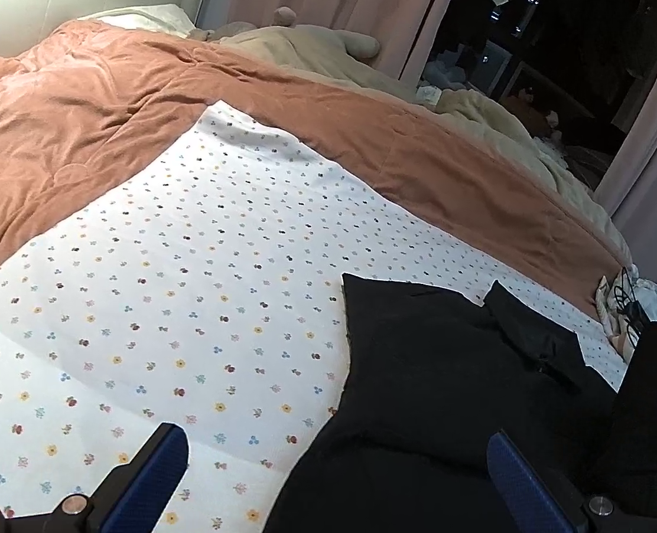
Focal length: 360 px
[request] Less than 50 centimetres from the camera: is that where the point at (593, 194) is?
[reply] no
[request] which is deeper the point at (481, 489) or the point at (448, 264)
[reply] point at (448, 264)
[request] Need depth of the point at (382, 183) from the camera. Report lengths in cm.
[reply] 57.2
